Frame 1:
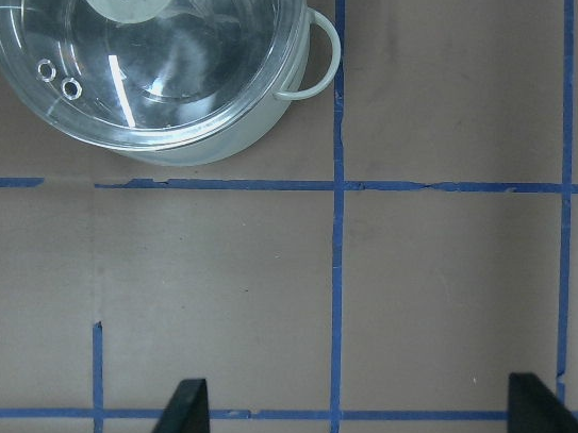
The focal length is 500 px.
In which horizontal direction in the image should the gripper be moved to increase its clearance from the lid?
right

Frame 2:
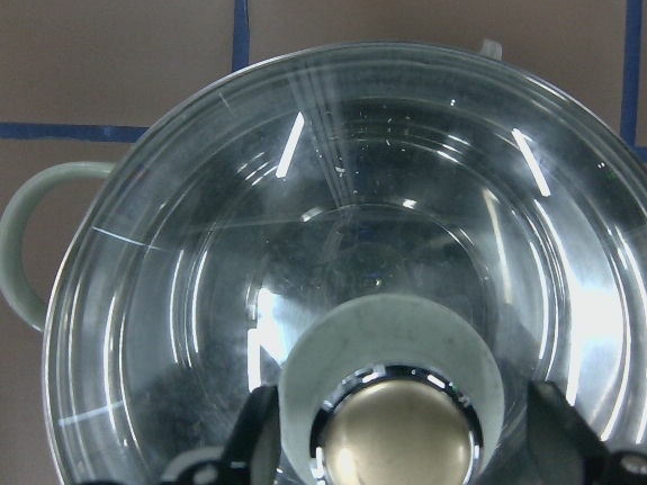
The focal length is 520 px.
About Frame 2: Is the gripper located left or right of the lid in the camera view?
left

